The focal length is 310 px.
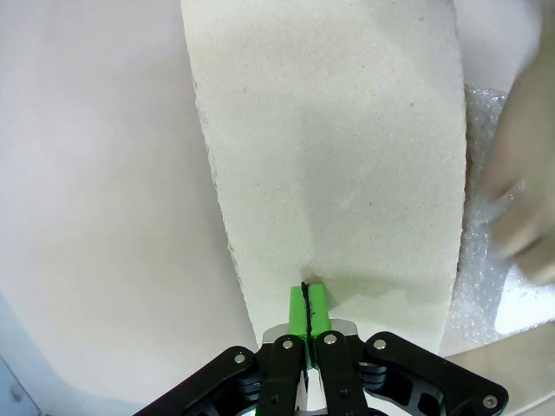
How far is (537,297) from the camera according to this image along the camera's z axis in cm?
24.5

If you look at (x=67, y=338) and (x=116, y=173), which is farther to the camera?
(x=67, y=338)

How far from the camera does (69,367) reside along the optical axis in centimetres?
35.2

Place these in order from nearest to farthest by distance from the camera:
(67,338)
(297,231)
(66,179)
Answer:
(297,231)
(66,179)
(67,338)

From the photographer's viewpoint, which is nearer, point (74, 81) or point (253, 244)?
point (253, 244)

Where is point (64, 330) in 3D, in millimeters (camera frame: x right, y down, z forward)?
(-265, 150, 315)

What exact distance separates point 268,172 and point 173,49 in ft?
0.43

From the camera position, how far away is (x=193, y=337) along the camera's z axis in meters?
0.29

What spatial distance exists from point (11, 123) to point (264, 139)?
0.27m

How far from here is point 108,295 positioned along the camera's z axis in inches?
11.00

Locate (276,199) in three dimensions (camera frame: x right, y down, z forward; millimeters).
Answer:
(1, -5, 131)

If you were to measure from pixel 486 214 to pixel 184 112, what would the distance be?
243 millimetres

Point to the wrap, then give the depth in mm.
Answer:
(481, 294), 246 mm

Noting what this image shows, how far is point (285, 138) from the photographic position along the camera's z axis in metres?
0.12

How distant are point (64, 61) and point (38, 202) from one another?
0.14 m

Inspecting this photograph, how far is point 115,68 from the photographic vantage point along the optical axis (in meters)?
0.19

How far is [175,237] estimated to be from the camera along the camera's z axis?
24.5 centimetres

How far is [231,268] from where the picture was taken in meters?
0.25
